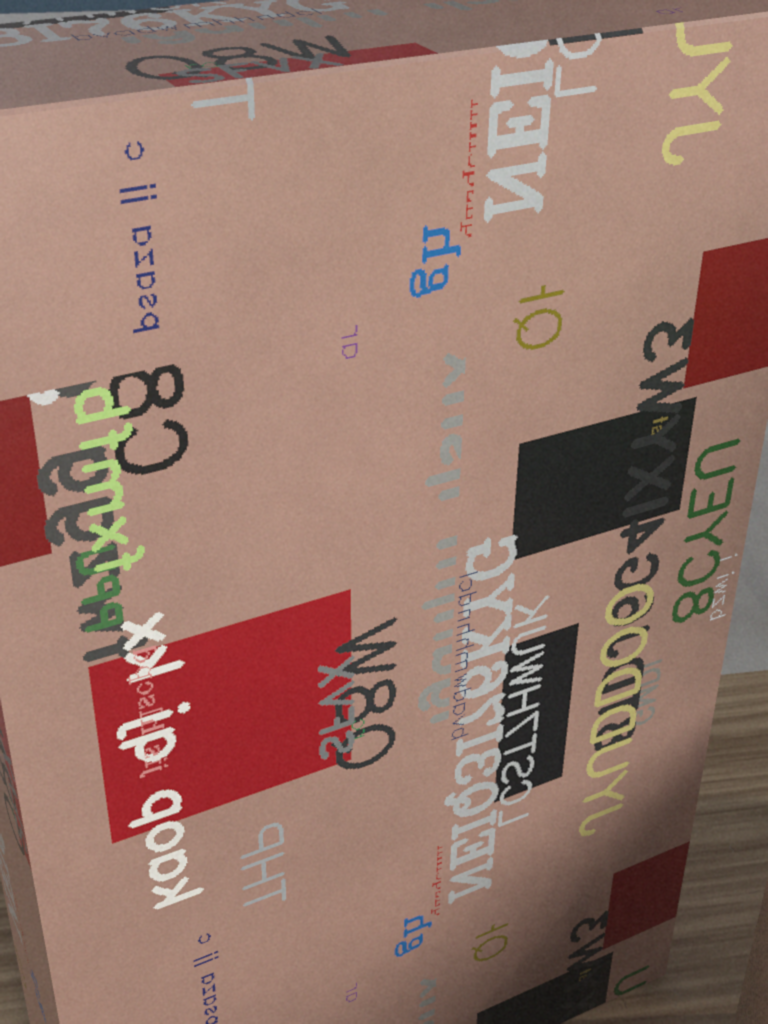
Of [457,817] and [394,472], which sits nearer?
[394,472]

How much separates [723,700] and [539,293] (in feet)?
1.032

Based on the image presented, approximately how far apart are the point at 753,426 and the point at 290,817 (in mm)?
142

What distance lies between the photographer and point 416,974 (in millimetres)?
369

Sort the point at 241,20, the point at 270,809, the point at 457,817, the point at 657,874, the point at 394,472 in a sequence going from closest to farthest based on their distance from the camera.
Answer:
the point at 241,20 → the point at 394,472 → the point at 270,809 → the point at 457,817 → the point at 657,874

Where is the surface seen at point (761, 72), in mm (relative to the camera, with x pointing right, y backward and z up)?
(75, -273, 87)

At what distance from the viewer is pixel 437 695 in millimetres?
318

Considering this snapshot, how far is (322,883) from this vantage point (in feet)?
1.088

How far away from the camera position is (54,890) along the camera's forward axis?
291 millimetres

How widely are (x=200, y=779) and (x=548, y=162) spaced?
0.147 meters

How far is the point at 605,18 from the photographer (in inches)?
10.29

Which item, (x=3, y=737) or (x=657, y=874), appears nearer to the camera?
(x=3, y=737)

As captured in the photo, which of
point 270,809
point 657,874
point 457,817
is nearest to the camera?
point 270,809

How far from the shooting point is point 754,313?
306mm

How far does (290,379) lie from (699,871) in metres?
0.289

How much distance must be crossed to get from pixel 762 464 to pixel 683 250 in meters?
1.773

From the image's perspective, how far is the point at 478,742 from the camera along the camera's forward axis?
1.094ft

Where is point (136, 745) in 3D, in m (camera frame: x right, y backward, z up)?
(-0.051, -0.282, -0.048)

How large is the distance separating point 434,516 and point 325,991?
140mm

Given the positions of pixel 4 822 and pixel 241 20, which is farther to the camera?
pixel 4 822

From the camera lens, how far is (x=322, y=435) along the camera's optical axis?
266mm

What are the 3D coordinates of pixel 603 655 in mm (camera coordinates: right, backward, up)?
(54, -340, -36)

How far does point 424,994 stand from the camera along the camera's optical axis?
0.375m
